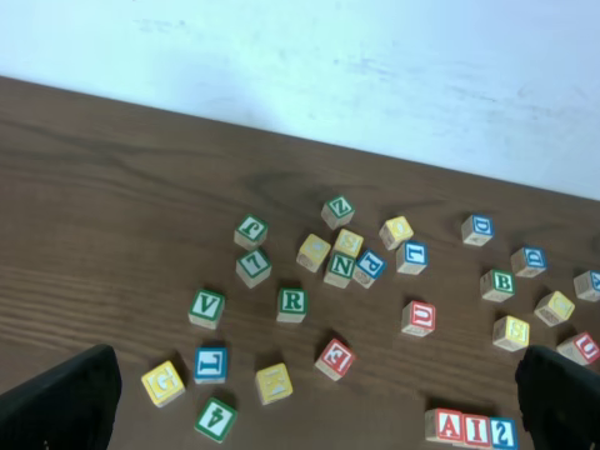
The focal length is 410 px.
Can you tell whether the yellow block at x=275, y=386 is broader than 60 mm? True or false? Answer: False.
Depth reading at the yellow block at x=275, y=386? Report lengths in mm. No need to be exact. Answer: 406 mm.
